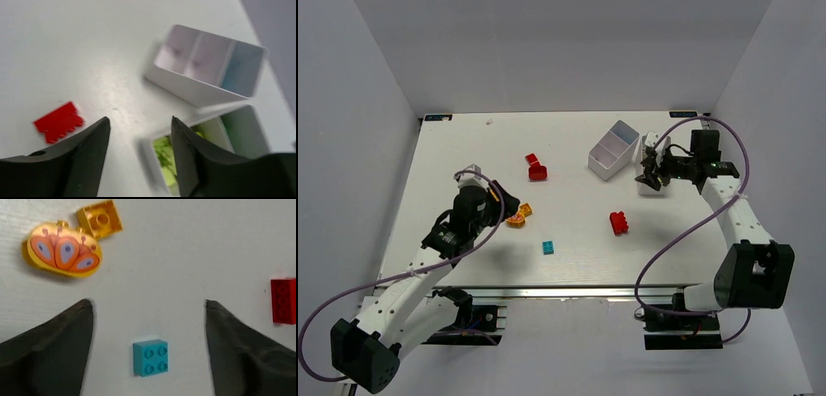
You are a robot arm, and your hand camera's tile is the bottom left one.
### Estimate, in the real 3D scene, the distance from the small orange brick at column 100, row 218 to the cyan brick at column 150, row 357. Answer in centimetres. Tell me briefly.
Roughly 14.5 cm in a straight line.

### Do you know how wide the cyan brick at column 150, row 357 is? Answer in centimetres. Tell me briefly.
3.7 cm

